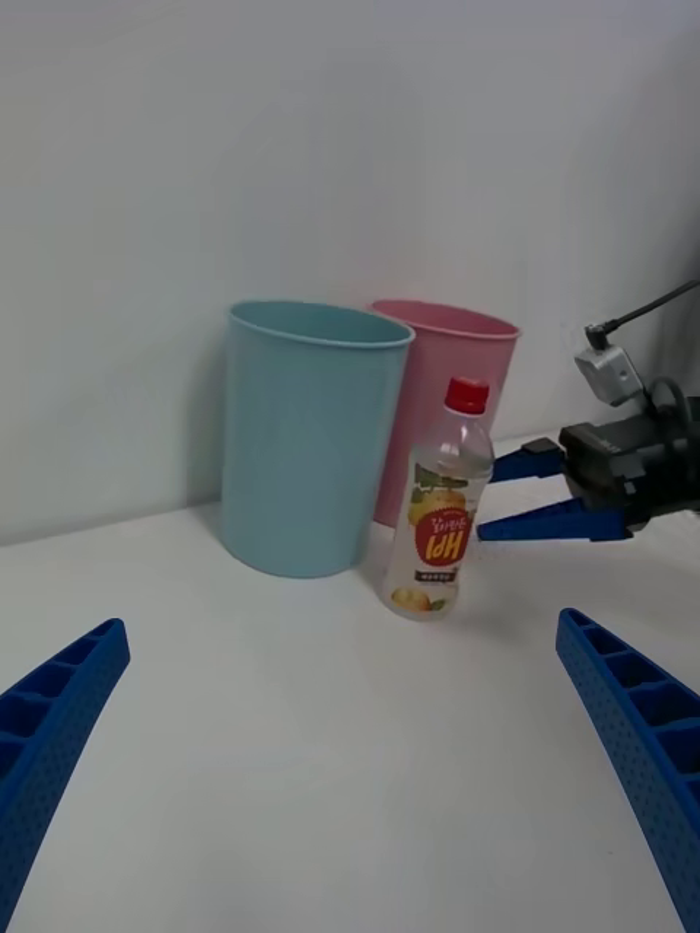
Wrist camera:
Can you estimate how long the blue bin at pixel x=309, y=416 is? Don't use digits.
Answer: two hundred sixty millimetres
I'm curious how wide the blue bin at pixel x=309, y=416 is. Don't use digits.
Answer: one hundred thirty-five millimetres
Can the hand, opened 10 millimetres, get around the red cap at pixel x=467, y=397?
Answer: no
